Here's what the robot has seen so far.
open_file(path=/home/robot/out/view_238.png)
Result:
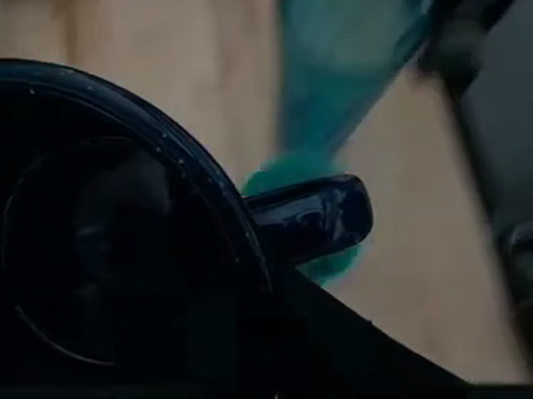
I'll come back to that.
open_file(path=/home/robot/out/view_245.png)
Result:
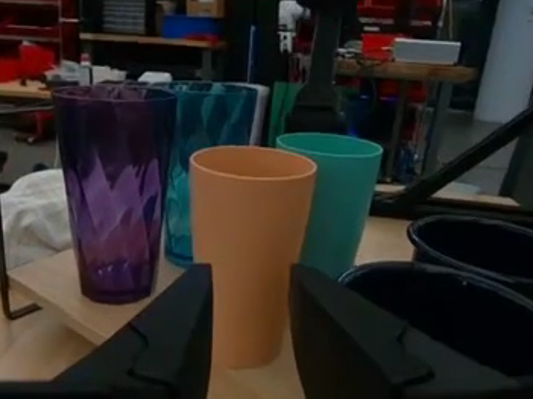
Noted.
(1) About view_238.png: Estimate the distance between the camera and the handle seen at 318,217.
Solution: It's 4.8 inches away.
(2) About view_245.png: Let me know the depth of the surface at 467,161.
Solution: About 29.2 inches from the camera.
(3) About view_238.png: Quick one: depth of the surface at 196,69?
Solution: It's roughly 18.6 inches from the lens.
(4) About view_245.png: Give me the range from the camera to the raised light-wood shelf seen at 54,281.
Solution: Roughly 15.7 inches from the viewpoint.
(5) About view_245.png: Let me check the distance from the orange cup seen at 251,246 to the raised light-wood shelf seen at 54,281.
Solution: Best guess: 8.4 inches.
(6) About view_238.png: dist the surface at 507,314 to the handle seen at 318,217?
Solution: It's about 13.7 inches.
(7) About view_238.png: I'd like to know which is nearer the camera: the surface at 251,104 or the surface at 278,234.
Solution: The surface at 278,234, it seems.
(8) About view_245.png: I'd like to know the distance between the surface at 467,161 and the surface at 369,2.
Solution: The distance is about 160.1 inches.
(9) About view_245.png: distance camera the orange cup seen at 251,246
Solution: About 11.0 inches from the camera.
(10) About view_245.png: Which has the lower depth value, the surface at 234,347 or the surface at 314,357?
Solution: The surface at 314,357 is nearer the lens.
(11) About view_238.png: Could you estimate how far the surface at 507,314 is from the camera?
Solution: I'd say 16.1 inches.
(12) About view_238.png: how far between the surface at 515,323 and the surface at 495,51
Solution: That's roughly 48.9 inches.
